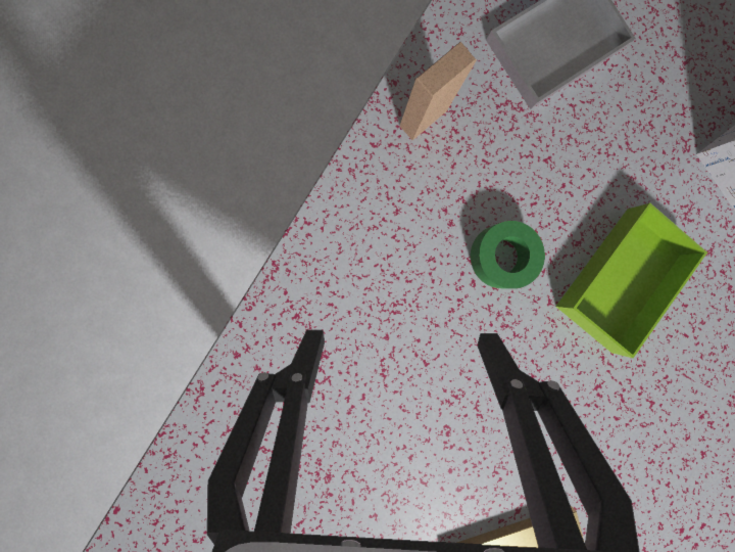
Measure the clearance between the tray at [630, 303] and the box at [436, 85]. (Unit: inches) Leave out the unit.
7.7
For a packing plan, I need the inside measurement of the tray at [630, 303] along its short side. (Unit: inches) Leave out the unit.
2.6
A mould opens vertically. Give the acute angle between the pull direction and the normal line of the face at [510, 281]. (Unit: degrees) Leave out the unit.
0
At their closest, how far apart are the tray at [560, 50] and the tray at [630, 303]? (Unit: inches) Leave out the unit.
5.2
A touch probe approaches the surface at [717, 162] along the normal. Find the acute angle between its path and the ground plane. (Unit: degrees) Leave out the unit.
0
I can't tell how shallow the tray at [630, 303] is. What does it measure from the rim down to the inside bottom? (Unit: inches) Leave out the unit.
0.8
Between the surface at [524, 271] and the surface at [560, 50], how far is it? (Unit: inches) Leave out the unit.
8.7
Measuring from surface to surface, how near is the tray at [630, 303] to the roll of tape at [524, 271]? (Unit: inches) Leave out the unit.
1.6
